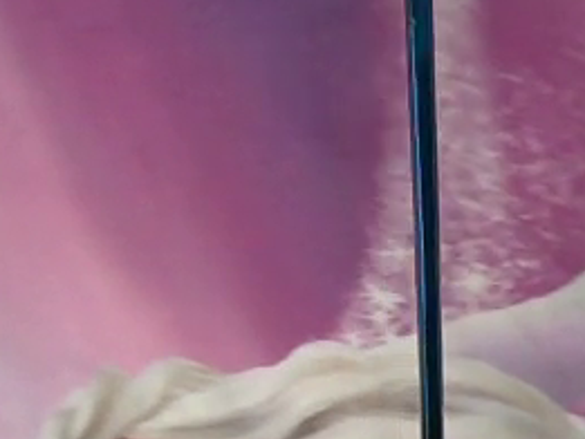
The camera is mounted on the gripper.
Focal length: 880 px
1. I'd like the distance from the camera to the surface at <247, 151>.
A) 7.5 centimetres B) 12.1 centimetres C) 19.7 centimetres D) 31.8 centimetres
C
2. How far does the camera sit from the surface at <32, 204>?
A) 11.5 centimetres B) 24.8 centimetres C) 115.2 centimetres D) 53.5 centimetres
B
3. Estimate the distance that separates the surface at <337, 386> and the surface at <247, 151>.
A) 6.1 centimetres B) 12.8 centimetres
A
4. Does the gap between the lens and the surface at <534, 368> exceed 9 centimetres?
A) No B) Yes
B
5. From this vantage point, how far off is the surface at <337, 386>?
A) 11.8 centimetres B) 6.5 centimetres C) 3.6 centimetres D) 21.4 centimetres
D
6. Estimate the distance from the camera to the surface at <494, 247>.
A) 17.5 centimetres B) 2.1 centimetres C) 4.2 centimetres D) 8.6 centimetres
A
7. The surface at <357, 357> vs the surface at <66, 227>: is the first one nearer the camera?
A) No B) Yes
B
